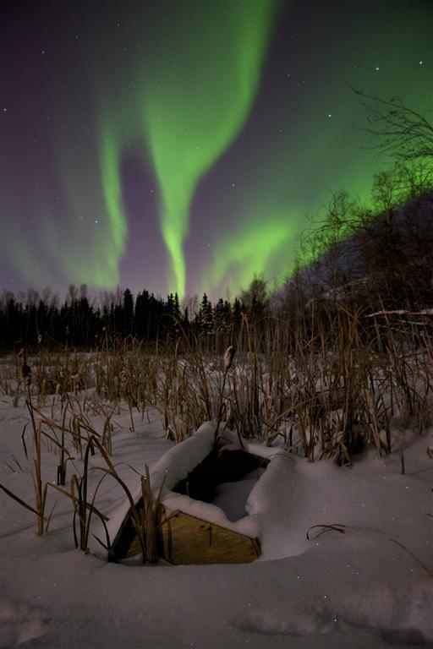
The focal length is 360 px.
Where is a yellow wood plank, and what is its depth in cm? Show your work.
Pixel: (202, 542)
Edges: (158, 533), (260, 553)
Size in pixels = √((260 − 158)² + (553 − 533)²) = 104 px
Physical size ≈ 65.0 cm
Depth = focal length × physical size / size in pixels = 360 × 65.0 / 104 = 225.0 cm
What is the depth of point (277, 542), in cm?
223.2
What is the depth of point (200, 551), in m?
2.242
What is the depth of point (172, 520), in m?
2.277
